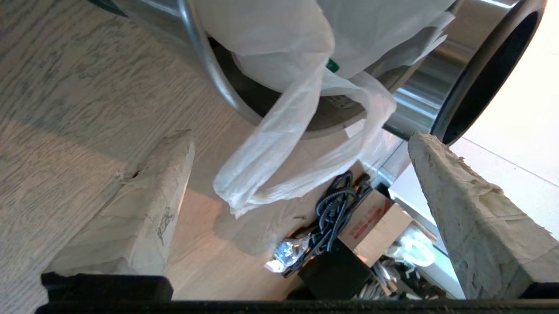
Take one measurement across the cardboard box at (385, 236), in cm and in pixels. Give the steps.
Real size ≈ 10.5 cm
Edge pixels: (374, 227), (392, 243)
Size in pixels = √((392 − 374)² + (243 − 227)²) = 24 px
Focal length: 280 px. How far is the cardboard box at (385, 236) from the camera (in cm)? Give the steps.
Distance from the camera = focal length × real size / size in pixels = 280 × 10.5 / 24 = 122.5 cm
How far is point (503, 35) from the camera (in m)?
0.264
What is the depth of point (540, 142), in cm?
97.9
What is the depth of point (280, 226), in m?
0.976
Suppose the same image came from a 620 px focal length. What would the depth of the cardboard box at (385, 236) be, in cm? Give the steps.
Distance from the camera = focal length × real size / size in pixels = 620 × 10.5 / 24 = 271.2 cm
